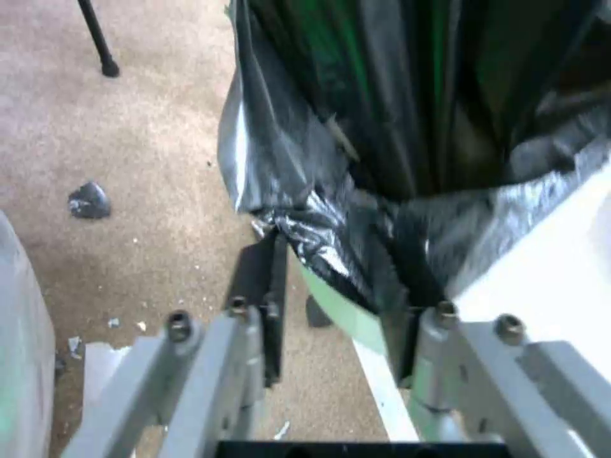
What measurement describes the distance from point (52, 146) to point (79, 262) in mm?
208

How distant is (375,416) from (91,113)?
69.3 cm

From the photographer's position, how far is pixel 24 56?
2.092 ft

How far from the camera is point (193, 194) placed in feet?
1.949

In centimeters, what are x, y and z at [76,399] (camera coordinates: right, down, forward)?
(-28.1, 15.7, 37.3)

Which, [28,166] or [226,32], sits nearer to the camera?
[28,166]

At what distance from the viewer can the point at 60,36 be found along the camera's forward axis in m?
0.710

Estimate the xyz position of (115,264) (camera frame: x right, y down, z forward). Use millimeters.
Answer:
(-297, 41, 476)

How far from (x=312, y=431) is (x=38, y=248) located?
451mm

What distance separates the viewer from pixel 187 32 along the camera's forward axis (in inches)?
35.70

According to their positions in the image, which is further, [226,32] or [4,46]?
[226,32]

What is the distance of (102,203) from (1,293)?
283 mm

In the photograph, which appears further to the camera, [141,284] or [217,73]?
[217,73]

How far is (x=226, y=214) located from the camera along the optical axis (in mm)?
592

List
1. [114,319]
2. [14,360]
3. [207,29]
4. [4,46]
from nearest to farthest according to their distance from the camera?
[14,360] → [114,319] → [4,46] → [207,29]

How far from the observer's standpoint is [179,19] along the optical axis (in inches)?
36.70

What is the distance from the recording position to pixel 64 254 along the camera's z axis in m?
0.458

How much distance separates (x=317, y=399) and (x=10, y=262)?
1.287 feet

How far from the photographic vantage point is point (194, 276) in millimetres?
508

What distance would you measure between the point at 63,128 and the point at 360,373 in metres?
0.645

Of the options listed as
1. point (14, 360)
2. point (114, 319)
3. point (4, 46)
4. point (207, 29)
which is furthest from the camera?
point (207, 29)

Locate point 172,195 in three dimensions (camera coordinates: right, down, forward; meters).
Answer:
(-0.253, -0.048, 0.580)

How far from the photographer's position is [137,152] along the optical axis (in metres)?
0.608
